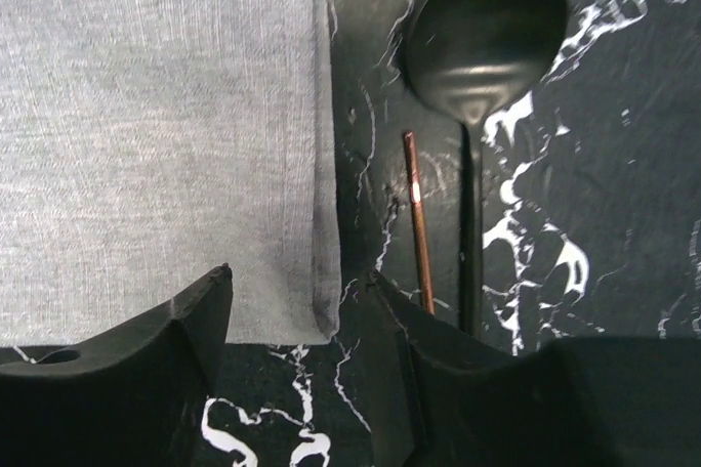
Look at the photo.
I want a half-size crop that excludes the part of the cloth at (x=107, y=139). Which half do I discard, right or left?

left

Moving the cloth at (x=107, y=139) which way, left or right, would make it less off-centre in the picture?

right

